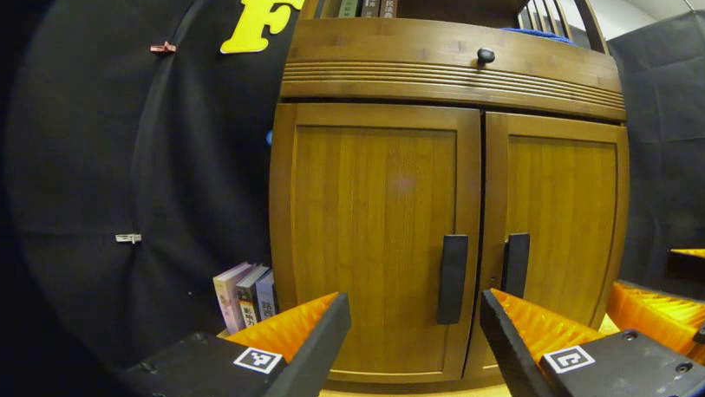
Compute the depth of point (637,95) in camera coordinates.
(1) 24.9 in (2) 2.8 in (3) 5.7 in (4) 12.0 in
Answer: (1)
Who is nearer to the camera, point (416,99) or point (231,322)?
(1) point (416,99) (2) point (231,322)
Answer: (1)
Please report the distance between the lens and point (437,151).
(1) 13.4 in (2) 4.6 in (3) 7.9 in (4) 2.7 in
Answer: (1)
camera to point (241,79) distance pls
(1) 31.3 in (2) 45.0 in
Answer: (1)
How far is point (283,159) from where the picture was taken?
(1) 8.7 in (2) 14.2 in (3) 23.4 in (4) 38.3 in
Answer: (2)
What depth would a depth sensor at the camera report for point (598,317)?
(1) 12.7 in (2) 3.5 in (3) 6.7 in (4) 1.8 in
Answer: (1)
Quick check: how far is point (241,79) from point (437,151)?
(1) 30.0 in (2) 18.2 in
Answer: (1)
